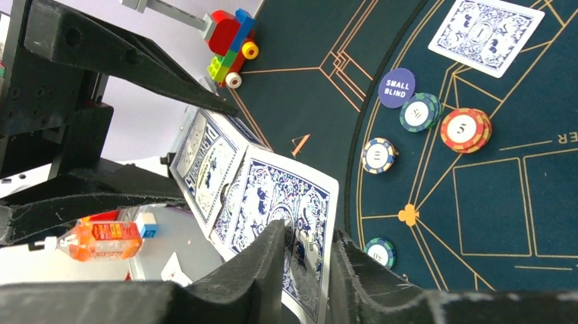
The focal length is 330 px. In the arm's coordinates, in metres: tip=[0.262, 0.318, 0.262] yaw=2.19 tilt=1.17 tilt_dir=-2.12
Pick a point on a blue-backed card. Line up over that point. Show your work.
Blue-backed card: at (488, 26)
Spot straight below the gripper: (473, 248)
Gap right in the image ≈ 0.041 m
Gap up in the image ≈ 0.215 m
Image right, in the arm's axes = (cos(yaw), sin(yaw)) = (cos(2.19), sin(2.19)) = (-0.580, 0.814)
Image up, in the arm's axes = (-sin(yaw), cos(yaw)) = (-0.814, -0.580)
Move = gap right × image right + gap up × image up = 0.041 × (-0.580, 0.814) + 0.215 × (-0.814, -0.580) = (-0.199, -0.091) m
New position = tip + move = (0.262, 0.318) + (-0.199, -0.091) = (0.063, 0.227) m
Length of the move = √((-0.199)² + (-0.091)²) = 0.219 m
Lined up to begin with (within 0.02 m)? 0.219 ≥ 0.02, so no
